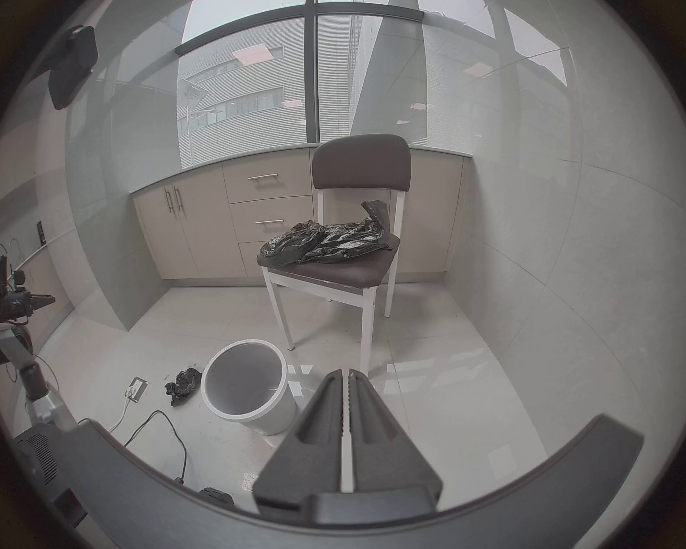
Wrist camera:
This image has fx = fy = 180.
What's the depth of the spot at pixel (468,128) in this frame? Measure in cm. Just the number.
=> 65.9
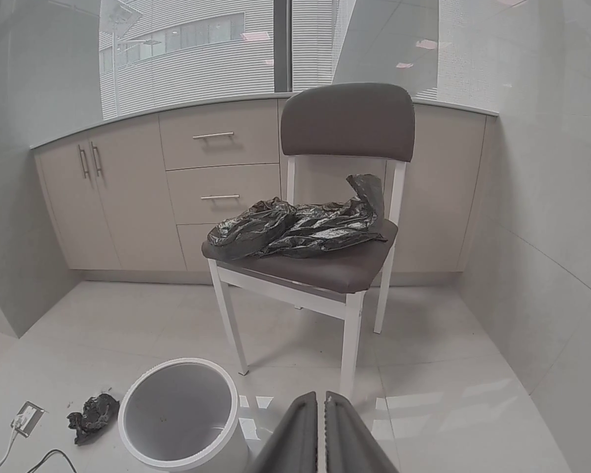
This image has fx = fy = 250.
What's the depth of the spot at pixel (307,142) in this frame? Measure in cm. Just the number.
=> 72.5
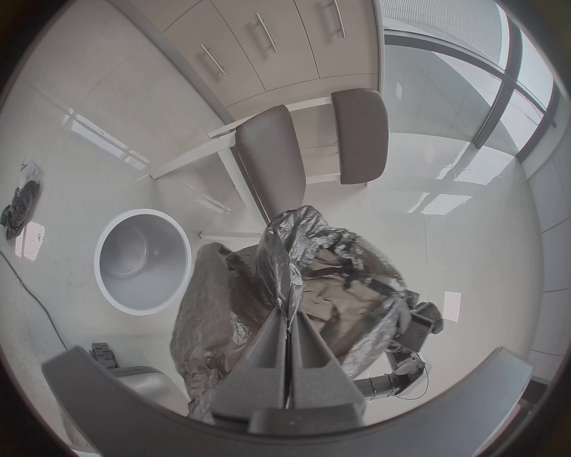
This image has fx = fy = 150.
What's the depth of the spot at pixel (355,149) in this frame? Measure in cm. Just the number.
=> 53.1
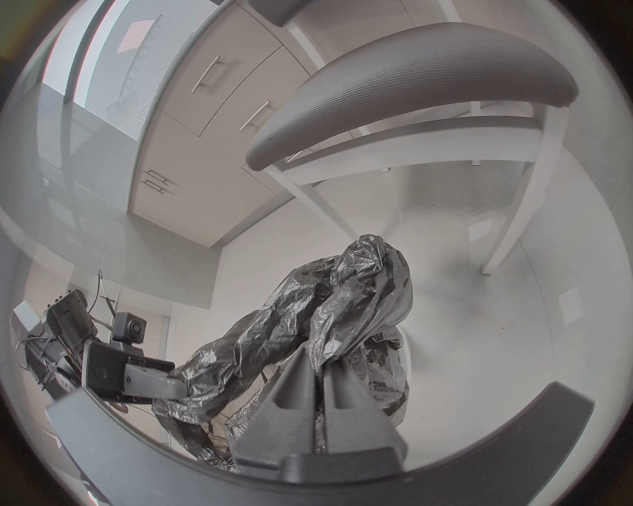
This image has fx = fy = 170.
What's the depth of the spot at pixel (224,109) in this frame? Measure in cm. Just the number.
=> 43.5
